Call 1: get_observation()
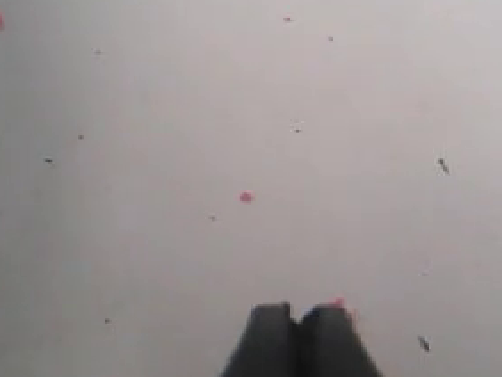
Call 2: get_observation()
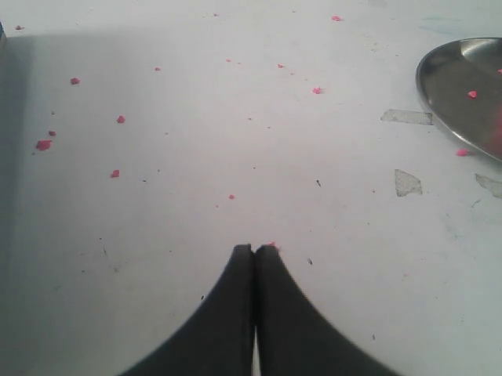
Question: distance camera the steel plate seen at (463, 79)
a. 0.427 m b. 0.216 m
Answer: a.

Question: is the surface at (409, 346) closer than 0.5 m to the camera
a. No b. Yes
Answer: b.

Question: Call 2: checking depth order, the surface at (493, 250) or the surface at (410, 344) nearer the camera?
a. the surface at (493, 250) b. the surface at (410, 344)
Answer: b.

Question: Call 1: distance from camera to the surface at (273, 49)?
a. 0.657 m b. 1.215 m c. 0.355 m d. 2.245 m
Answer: c.

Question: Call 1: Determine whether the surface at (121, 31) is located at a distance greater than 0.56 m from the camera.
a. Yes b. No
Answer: b.

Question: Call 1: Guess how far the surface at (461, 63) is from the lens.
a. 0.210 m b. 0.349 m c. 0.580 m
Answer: b.

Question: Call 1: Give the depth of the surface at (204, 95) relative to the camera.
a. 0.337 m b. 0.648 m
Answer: a.

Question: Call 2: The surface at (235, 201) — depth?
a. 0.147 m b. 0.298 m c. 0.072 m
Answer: b.

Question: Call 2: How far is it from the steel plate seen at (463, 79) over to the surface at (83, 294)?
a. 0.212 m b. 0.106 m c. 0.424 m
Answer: c.

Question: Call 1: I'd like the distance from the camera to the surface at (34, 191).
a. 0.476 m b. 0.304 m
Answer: b.

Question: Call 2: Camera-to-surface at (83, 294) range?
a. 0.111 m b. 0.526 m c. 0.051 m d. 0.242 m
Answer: d.

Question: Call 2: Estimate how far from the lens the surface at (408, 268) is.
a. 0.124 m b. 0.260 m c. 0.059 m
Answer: b.

